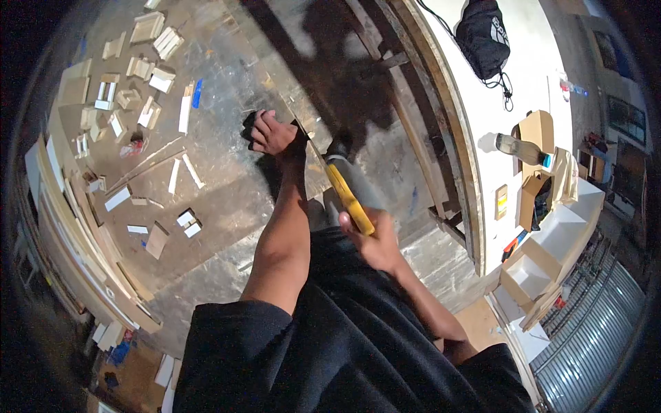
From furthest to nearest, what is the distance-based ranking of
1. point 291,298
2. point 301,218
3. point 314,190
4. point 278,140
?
point 314,190 > point 278,140 > point 301,218 > point 291,298

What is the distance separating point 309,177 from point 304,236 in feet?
0.785

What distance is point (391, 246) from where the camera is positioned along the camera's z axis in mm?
314

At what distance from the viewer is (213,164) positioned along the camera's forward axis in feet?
1.562

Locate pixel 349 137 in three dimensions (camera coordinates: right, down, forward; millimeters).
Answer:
(88, -407, 1220)

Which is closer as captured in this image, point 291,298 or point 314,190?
point 291,298

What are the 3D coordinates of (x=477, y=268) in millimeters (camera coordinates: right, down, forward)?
(809, 358, 971)

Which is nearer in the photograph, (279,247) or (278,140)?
(279,247)

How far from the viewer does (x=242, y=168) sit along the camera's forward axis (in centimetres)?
50.0

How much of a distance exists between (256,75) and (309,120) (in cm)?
74.4

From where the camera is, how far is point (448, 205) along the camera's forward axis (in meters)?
1.546

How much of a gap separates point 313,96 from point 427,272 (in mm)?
1699

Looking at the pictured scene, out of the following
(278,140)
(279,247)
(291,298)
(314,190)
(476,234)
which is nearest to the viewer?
(291,298)

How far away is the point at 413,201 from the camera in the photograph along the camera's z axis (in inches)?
58.60

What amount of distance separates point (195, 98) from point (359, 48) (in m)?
0.999

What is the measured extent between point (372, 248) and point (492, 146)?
673 mm

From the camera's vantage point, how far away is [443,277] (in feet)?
6.151

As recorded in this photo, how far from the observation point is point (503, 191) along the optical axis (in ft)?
2.263

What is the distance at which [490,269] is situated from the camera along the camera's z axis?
0.954 metres

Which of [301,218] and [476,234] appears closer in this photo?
[301,218]

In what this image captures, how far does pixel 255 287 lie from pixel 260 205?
1.170 ft

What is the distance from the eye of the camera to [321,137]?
1.195 m

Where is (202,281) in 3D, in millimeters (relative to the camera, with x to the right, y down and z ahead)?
(-1065, 607, 1397)
